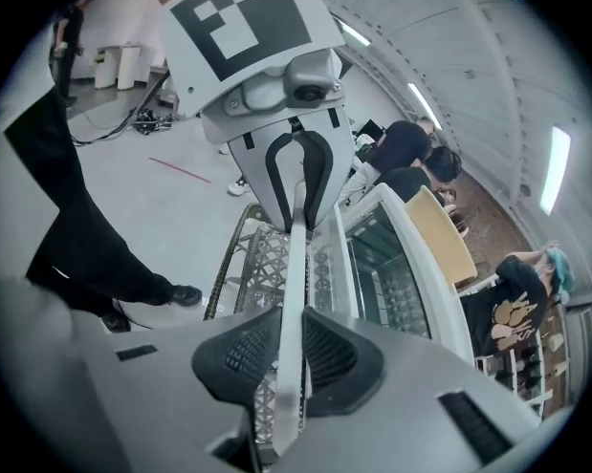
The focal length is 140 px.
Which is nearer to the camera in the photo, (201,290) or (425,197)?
(425,197)

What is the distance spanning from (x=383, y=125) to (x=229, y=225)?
5255 mm

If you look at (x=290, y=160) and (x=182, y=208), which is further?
(x=290, y=160)

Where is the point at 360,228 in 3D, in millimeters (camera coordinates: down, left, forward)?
(-16, -134, 288)

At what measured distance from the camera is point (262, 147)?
0.10 metres

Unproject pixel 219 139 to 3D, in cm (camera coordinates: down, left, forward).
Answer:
(-7.5, 5.9, 9.2)

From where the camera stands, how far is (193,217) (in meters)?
1.03

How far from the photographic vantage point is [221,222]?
114.5 cm

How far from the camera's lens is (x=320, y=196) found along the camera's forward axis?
134mm

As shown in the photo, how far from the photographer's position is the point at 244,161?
10.5 centimetres

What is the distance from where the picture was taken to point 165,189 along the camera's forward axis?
995mm

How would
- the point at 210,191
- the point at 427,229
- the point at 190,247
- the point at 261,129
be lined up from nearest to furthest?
the point at 261,129 < the point at 427,229 < the point at 190,247 < the point at 210,191

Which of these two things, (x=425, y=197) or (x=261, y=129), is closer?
(x=261, y=129)

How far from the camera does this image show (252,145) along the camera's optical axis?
0.10m

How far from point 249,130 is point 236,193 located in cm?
146.7

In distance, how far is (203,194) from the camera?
1.18 metres

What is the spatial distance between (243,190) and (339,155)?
153.6 centimetres

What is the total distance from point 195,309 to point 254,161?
102.4 cm

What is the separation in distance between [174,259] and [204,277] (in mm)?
248

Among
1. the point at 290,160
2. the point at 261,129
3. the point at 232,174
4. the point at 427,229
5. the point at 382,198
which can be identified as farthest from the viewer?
the point at 290,160

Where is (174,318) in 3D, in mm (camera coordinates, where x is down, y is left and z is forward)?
(488, 724, 641)

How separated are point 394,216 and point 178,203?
1426mm

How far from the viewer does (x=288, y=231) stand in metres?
0.15
